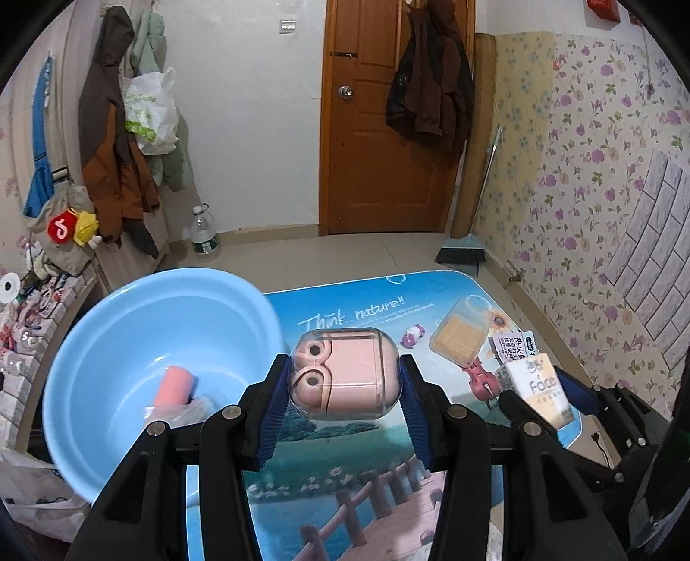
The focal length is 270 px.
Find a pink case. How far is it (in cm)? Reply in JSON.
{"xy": [346, 374], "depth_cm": 9.9}
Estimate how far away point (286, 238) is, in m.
1.635
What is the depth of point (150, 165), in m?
0.803
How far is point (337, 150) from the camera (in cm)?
134.4
